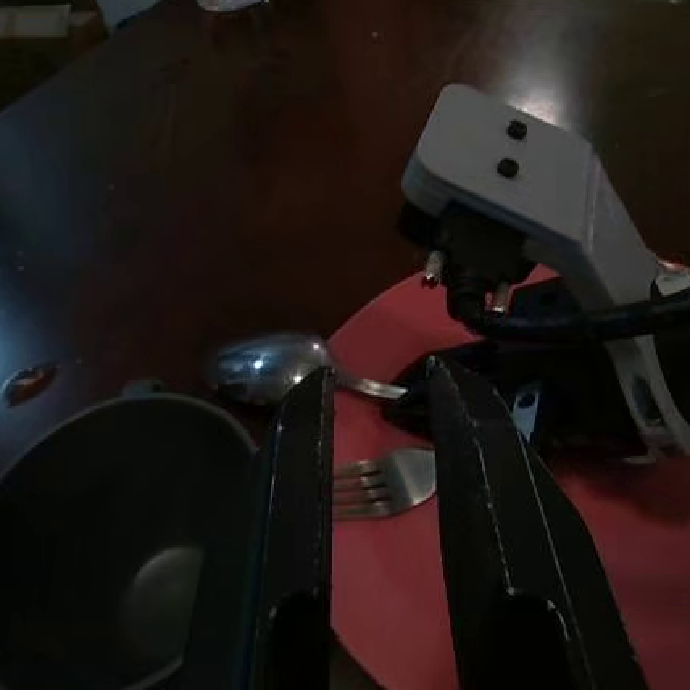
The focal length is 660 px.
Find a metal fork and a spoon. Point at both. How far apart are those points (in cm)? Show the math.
Metal fork: at (382, 487), depth: about 25.7 cm
Spoon: at (253, 371), depth: about 30.0 cm
Offset across the image: about 6.9 cm
Depth offset = 30.0 - 25.7 = 4.3 cm
Distance = sqrt(offset across the image^2 + depth offset^2) = sqrt(6.9^2 + 4.3^2) = 8.1 cm
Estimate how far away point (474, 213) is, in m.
0.184
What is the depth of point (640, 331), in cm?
16.1
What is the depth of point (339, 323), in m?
0.355
